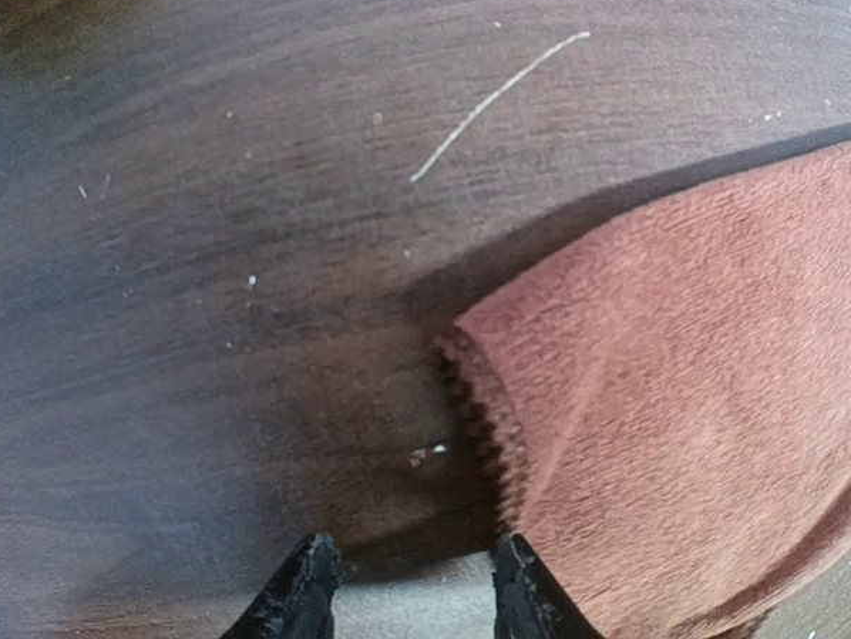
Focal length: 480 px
the rust towel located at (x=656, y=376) forward offset from the gripper tips along the tool axis ... 2 cm
the rust towel left/right from fingers ... right: 6 cm
Own-frame vertical end effector shift toward the rust towel ... up
